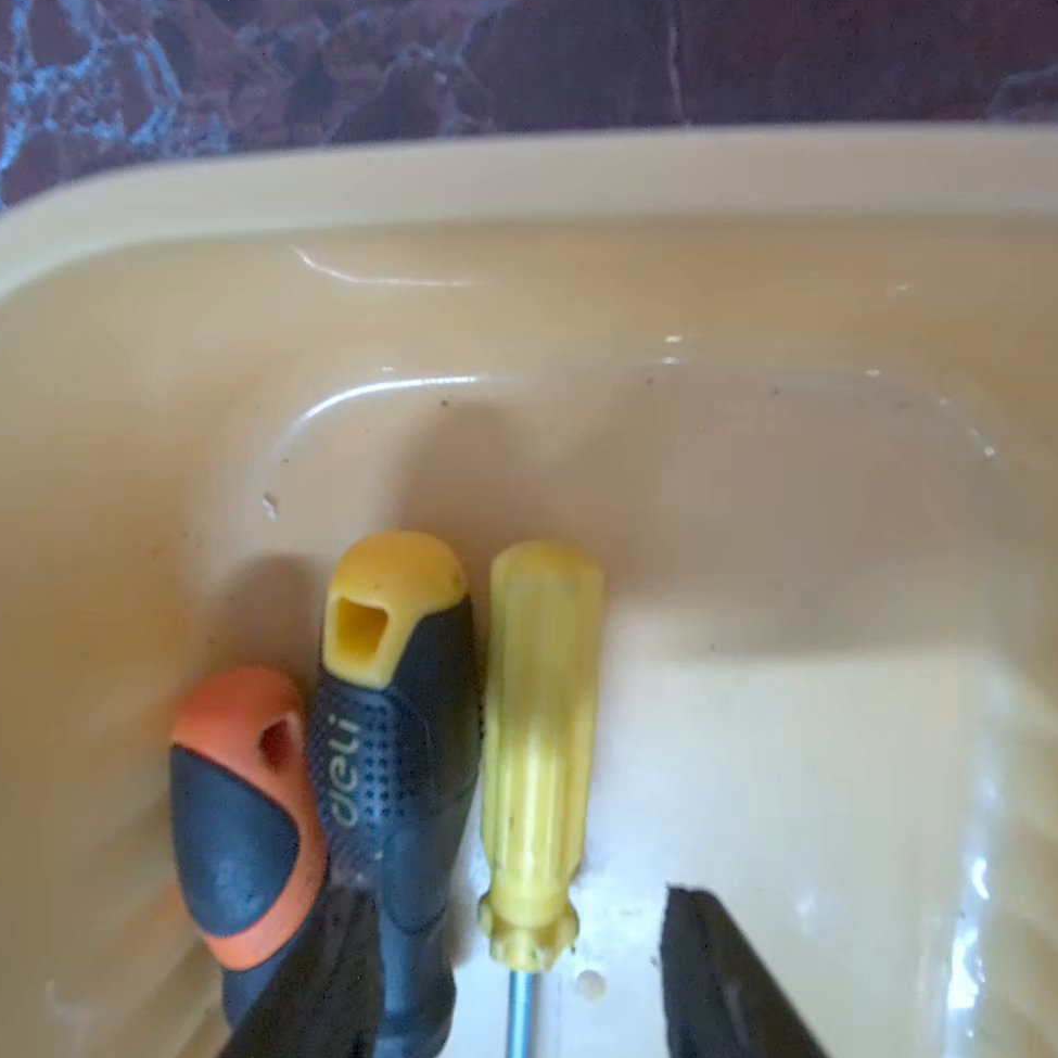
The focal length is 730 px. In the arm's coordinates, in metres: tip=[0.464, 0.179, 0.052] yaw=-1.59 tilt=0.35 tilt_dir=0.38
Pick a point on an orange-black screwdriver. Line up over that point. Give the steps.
Orange-black screwdriver: pixel (247, 832)
Spot straight below the gripper: (541, 823)
Offset right in the picture ≈ -0.047 m
Offset up in the picture ≈ -0.003 m
Picture right, in the arm's axes = (cos(yaw), sin(yaw)) = (cos(-1.59), sin(-1.59)) = (-0.019, -1.000)
Picture up, in the arm's axes = (-sin(yaw), cos(yaw)) = (1.000, -0.019)
Move = offset right × picture right + offset up × picture up = -0.047 × (-0.019, -1.000) + (-0.003) × (1.000, -0.019) = (-0.002, 0.047) m
Goal = tip + move = (0.464, 0.179) + (-0.002, 0.047) = (0.462, 0.226) m
Length of the move = √((-0.002)² + 0.047²) = 0.047 m
Lined up before moving (within 0.02 m)? 0.047 ≥ 0.02, so no
